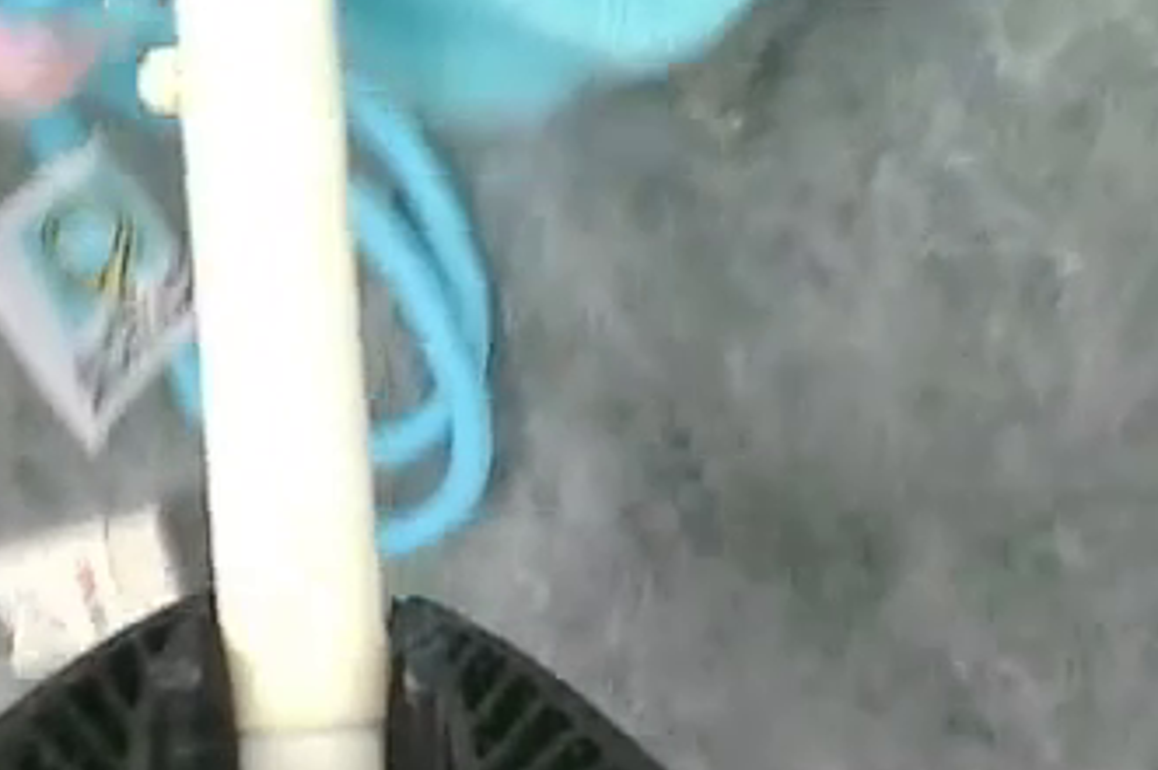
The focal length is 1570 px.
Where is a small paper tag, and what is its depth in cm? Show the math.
Location: (82, 278)
Edge pixels: (17, 191), (156, 376)
Span in pixels = √((156 - 17)² + (376 - 191)²) = 231 px
True span ≈ 3.1 cm
Depth = focal length · true span / span in pixels = 1570 · 3.1 / 231 = 21.1 cm
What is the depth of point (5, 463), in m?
0.216
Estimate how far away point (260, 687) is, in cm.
12.8
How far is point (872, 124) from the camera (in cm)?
22.2
